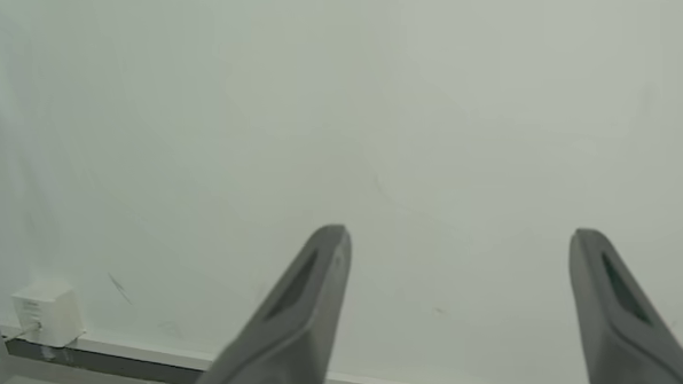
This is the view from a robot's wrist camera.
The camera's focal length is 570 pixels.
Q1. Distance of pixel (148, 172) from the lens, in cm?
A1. 88.0 cm

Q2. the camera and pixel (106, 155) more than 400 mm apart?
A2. Yep

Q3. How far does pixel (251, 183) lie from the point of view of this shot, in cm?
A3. 80.8 cm

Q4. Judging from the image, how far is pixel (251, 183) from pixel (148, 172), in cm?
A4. 16.8 cm

